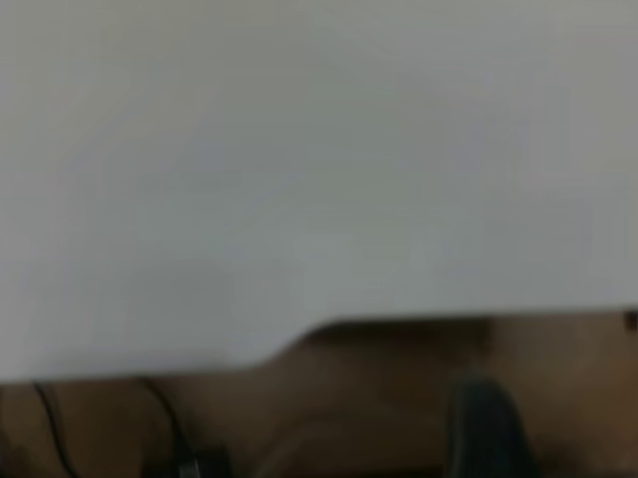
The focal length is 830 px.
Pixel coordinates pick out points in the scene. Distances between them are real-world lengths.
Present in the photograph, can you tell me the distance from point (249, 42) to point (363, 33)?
6.6 centimetres

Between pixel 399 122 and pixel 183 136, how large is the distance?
4.82 inches

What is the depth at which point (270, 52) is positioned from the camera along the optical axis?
0.47 m

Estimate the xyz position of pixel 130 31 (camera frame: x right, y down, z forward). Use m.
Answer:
(-0.103, -0.114, 0.460)

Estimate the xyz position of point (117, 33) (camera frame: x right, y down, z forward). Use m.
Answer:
(-0.110, -0.113, 0.458)

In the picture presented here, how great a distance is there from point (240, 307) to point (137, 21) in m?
0.17

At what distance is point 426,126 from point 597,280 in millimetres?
134

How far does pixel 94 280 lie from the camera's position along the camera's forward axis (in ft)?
1.45

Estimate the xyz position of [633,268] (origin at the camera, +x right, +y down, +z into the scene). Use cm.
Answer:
(18.3, 1.7, 48.9)

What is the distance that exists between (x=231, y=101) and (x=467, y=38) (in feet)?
0.47

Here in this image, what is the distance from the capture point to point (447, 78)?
0.48 metres

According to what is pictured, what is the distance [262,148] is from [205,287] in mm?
83

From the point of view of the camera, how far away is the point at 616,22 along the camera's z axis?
0.50 metres

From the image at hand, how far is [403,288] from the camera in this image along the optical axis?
18.39 inches

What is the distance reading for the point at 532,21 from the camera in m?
0.50

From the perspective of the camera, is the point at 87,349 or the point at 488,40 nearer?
the point at 87,349

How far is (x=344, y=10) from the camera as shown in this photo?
0.48 metres

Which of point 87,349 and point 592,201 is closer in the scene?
point 87,349

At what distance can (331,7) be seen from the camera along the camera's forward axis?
0.48 m

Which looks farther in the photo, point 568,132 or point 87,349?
point 568,132

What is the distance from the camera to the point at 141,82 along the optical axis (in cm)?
45.7
